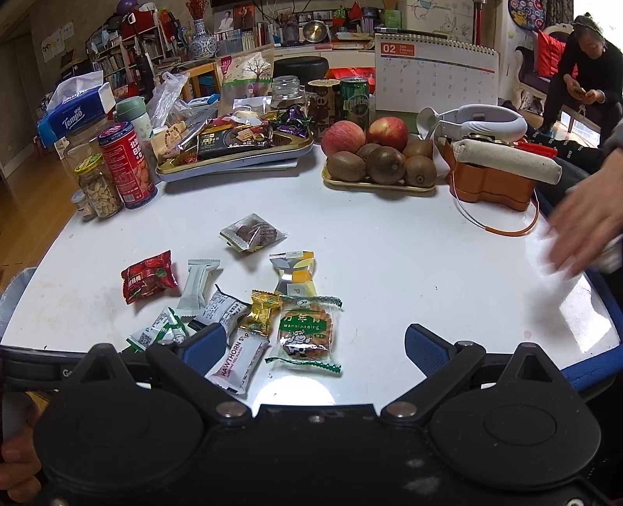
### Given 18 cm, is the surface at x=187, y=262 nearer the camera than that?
no

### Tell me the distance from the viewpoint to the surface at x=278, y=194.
46.1 cm

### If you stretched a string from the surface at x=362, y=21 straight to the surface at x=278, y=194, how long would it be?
247.6 cm

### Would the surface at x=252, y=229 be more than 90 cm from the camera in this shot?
no

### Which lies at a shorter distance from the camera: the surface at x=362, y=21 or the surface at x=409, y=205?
the surface at x=409, y=205

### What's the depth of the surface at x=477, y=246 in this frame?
35.5 cm

